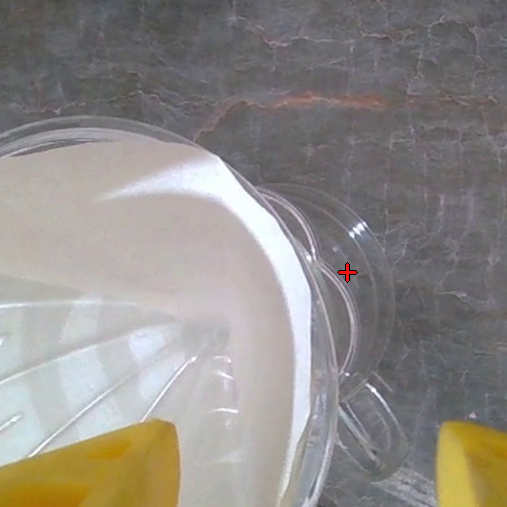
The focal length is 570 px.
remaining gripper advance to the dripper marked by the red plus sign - 0.171m.
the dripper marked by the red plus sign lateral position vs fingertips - Right by 0.020m.
